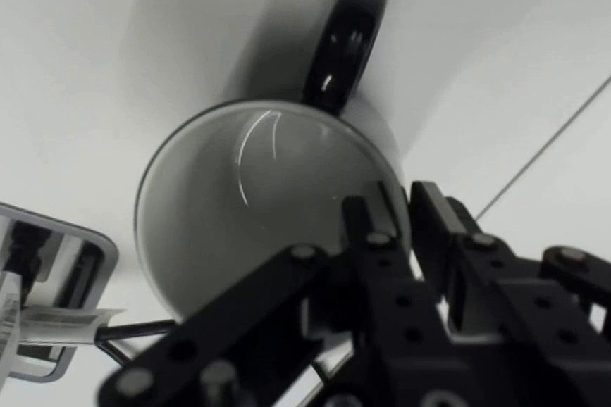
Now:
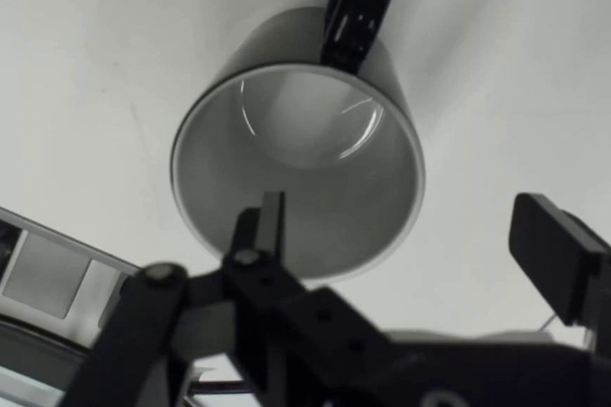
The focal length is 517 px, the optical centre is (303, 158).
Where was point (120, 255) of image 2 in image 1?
[9, 202]
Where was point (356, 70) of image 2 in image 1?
moved
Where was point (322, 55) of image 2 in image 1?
moved
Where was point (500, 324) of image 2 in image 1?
hidden
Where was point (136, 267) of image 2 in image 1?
[29, 213]
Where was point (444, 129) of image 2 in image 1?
hidden
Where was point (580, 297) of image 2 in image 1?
on the gripper
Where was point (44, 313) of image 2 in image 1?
out of view
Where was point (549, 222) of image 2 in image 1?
on the gripper
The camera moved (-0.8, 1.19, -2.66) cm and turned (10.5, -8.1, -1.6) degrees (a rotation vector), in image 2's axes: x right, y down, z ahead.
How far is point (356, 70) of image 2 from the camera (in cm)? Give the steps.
In image 1: it moved, so can't triangulate
Depth ≈ 17.2 cm
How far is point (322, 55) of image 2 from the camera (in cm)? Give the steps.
In image 1: it moved, so can't triangulate
Depth ≈ 17.4 cm
